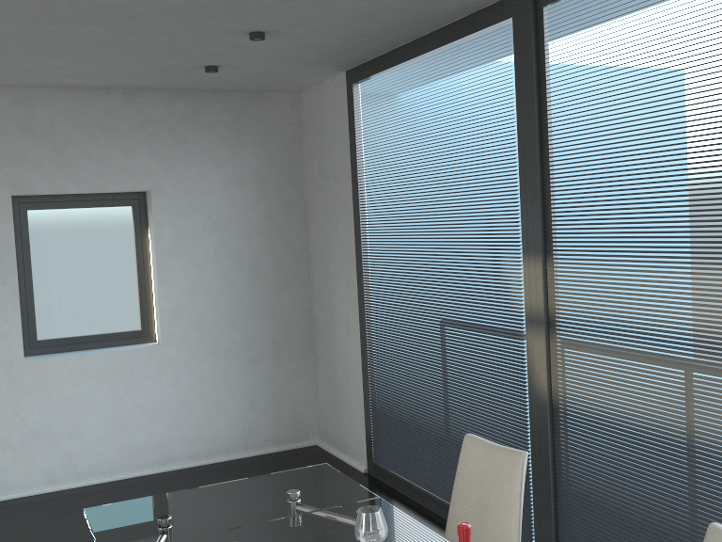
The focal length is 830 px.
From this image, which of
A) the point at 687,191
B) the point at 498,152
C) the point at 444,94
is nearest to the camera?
the point at 687,191

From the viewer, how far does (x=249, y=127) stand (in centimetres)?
618

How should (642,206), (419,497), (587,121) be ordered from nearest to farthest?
1. (642,206)
2. (587,121)
3. (419,497)

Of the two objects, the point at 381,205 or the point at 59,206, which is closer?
the point at 381,205

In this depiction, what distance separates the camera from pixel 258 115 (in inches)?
245

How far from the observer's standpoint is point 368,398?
18.3ft

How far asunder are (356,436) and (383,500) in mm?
2921

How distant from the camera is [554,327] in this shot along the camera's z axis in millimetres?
3692

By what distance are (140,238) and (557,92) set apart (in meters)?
3.54

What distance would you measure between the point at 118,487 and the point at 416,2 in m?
3.77

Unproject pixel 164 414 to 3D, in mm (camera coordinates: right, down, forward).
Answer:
(-1398, 1023, 5997)

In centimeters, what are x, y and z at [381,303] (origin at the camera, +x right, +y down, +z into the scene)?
(13, 20, 526)

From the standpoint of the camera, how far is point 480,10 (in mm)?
4018

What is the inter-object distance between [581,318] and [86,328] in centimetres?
377

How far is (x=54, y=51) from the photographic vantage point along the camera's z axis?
4.51 metres

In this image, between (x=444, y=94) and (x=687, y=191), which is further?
(x=444, y=94)

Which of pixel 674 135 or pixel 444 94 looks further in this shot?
pixel 444 94

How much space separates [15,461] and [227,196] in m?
2.30

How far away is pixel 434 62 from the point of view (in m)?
4.45

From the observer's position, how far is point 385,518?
2.73 m

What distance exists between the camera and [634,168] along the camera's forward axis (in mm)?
3163

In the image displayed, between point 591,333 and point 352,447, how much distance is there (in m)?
2.82

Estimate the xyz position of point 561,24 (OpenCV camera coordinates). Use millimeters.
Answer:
(854, -1045, 3520)
